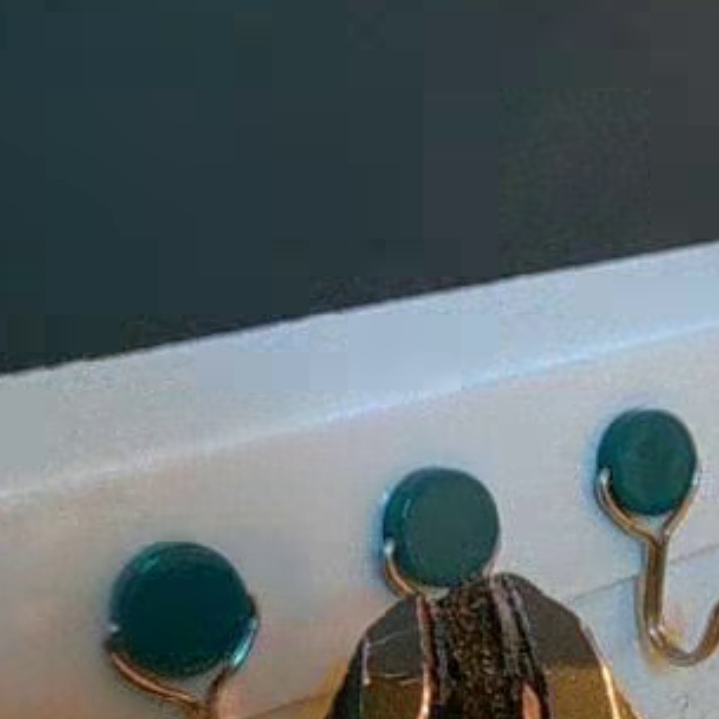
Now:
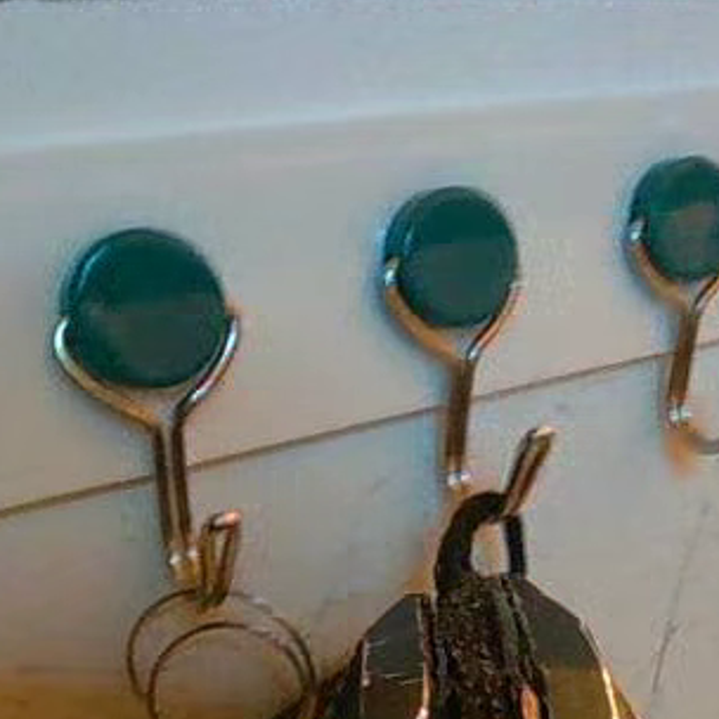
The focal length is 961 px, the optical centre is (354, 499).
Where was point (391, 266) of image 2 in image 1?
[390, 541]
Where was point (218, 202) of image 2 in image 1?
[237, 506]
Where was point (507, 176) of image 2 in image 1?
[482, 448]
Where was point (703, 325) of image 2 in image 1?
[670, 549]
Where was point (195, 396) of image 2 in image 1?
[224, 675]
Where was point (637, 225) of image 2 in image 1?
[603, 473]
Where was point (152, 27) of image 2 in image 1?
[177, 372]
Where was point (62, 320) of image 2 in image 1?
[111, 625]
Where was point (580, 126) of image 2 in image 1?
[545, 395]
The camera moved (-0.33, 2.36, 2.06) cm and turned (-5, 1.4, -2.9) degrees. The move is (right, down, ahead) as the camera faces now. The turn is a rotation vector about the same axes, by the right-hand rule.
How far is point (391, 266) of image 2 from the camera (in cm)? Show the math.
In image 1: (390, 541)
Lens distortion: small
Without the rotation = (390, 541) rotated by (5, -1.4, 2.9) degrees = (366, 458)
Disparity in y = 458 − 266 = 192 px
Pixels from centre = 458 − 499 = -41 px
Depth = (focal length × move down − pixels from centre × move ahead) / disparity = (961 × 2.36 − (-41) × 2.06) / 192 = (2267.96 − (-84.46)) / 192 = 2352.42 / 192 = 12.3 cm
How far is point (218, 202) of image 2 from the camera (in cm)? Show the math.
In image 1: (237, 506)
Lens distortion: small
Without the rotation = (237, 506) rotated by (5, -1.4, 2.9) degrees = (215, 415)
Disparity in y = 415 − 202 = 213 px
Pixels from centre = 415 − 499 = -84 px
Depth = (focal length × move down − pixels from centre × move ahead) / disparity = (961 × 2.36 − (-84) × 2.06) / 213 = (2267.96 − (-173.04)) / 213 = 2441 / 213 = 11.5 cm
